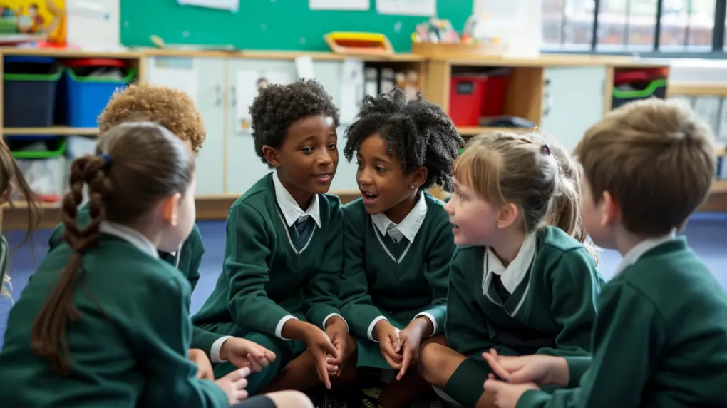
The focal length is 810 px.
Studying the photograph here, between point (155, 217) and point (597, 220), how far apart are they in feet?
2.21

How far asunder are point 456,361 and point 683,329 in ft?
1.93

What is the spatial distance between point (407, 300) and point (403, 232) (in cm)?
17

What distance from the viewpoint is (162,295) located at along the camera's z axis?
44.6 inches

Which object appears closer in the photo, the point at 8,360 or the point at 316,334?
the point at 8,360

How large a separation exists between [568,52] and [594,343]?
13.5ft

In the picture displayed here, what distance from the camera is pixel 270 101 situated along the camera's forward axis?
6.27 feet

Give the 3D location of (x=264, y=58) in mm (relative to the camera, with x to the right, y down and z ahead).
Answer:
(-486, -713, 3971)

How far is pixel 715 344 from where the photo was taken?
1150 mm

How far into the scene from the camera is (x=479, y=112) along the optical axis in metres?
4.35

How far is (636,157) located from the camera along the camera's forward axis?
119cm

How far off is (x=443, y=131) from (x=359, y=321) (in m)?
0.49

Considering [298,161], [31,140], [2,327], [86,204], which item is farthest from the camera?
[31,140]

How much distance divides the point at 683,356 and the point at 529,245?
440 millimetres

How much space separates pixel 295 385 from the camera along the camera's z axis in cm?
180

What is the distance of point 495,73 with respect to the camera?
4402 millimetres

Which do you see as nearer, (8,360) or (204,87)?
(8,360)

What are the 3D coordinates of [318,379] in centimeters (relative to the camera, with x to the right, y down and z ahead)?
(-10, 40, 183)

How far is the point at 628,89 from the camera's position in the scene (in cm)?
443

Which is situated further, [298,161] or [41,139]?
[41,139]

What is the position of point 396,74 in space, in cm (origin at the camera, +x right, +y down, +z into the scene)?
(17, -68, 425)

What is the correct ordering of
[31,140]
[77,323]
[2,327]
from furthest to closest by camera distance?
[31,140] → [2,327] → [77,323]

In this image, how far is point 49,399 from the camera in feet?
3.52
